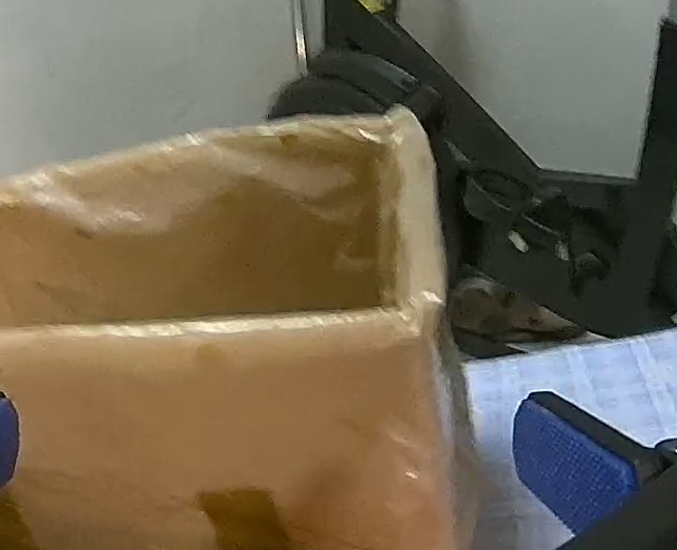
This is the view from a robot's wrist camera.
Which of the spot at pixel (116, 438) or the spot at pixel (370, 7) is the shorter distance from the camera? spot at pixel (116, 438)
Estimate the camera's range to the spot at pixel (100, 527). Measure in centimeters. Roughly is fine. 30
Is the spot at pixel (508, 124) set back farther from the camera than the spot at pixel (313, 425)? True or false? True
